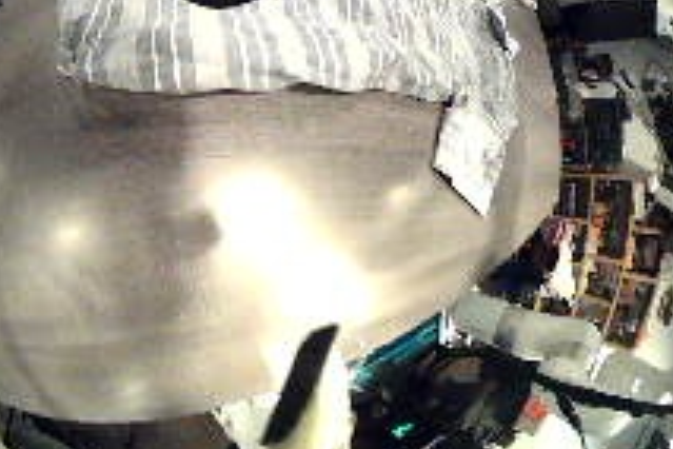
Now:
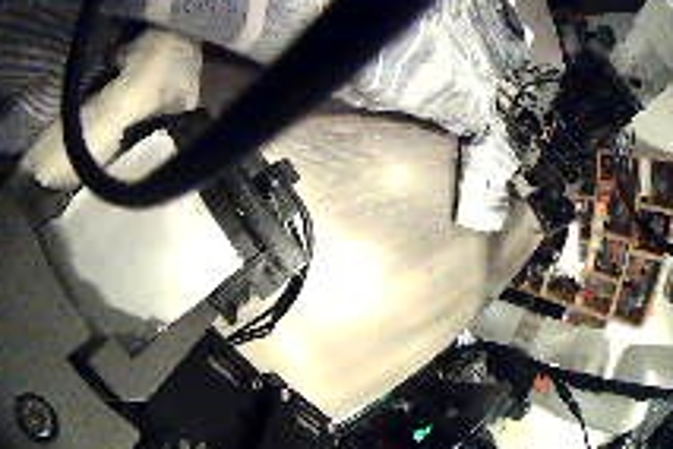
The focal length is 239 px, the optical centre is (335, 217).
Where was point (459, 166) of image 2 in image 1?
[438, 131]
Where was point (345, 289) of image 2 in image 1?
[328, 217]
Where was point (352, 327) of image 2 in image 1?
[332, 259]
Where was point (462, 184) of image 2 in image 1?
[437, 153]
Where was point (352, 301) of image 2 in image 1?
[333, 232]
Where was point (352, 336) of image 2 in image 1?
[331, 270]
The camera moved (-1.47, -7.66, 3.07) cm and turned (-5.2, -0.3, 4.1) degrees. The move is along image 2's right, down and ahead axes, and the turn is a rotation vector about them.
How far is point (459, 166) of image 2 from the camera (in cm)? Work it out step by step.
Same point in image 1: (438, 131)
Lens distortion: too large to triangulate
Depth ≈ 23.3 cm
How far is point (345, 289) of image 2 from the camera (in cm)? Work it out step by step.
Same point in image 1: (328, 217)
Lens distortion: small
With the camera's turn undone = (328, 217) rotated by (5.2, 0.3, -4.1) degrees = (328, 196)
Shift in y = 196 − 289 = -93 px
Pixels from centre = 196 − 217 = -21 px
Depth = (focal length × move down − pixels from centre × move ahead) / shift = (239 × (-7.66) − (-21) × 3.07) / (-93) = (-1830.74 − (-64.47)) / (-93) = -1766.27 / (-93) = 19.0 cm
